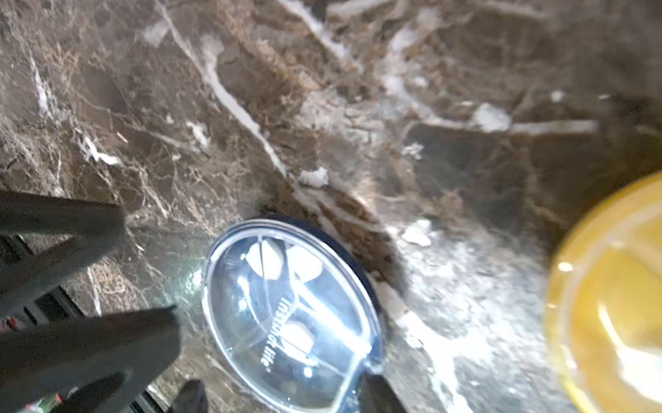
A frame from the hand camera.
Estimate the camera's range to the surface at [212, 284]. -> 15.9cm
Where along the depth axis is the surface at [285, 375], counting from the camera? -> 15.9cm
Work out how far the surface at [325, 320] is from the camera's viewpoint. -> 14.7cm
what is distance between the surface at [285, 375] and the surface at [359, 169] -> 8.1cm
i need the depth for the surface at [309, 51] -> 12.8cm
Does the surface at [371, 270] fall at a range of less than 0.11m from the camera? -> no
